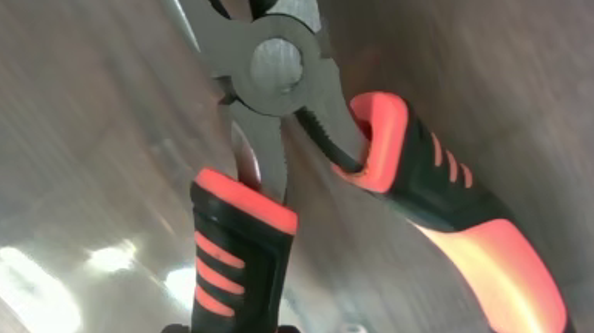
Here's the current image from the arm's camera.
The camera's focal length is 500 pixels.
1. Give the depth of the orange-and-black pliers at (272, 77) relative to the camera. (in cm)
7.8 cm
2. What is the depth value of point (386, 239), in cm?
12.4 cm
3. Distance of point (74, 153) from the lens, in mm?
113 mm
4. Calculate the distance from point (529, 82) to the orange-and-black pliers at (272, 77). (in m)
0.057 m
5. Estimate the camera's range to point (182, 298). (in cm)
13.3 cm
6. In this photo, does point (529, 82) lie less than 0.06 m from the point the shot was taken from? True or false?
false
